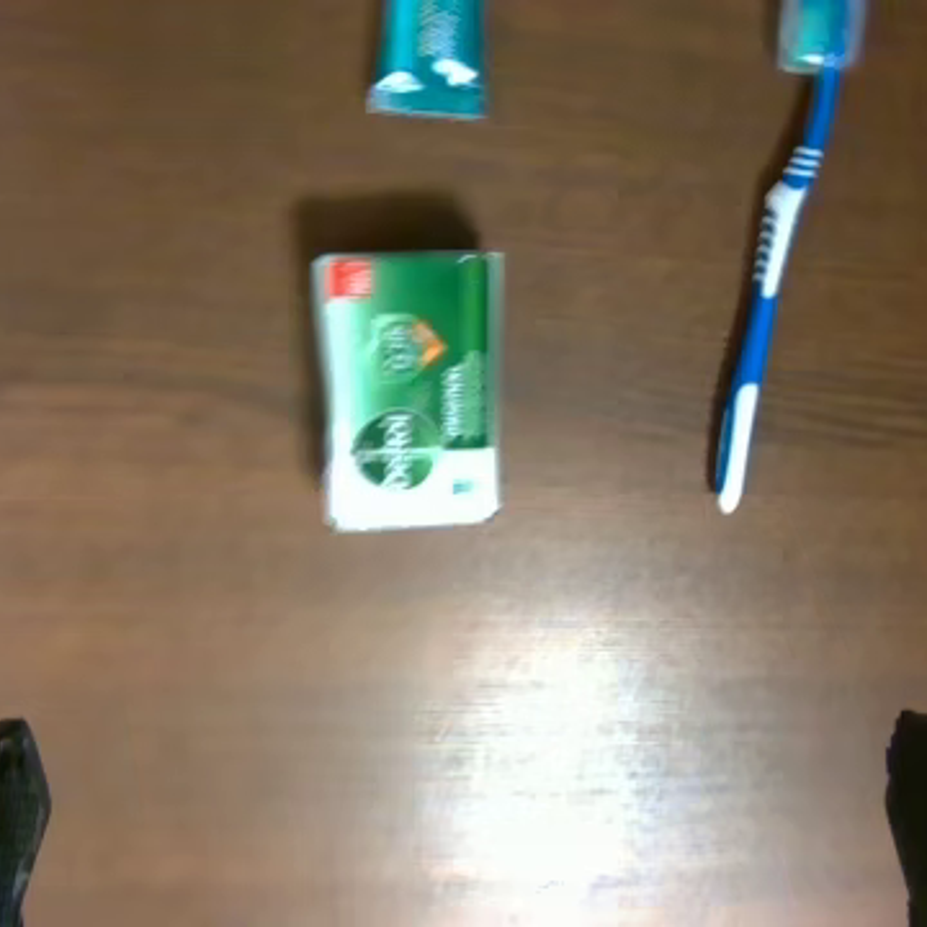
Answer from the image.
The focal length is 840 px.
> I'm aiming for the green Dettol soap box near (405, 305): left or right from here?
left
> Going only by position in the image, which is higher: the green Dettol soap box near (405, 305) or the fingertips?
the green Dettol soap box near (405, 305)
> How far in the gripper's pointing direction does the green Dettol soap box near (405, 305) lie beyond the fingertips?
18.2 cm
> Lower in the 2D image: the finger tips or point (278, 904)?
point (278, 904)
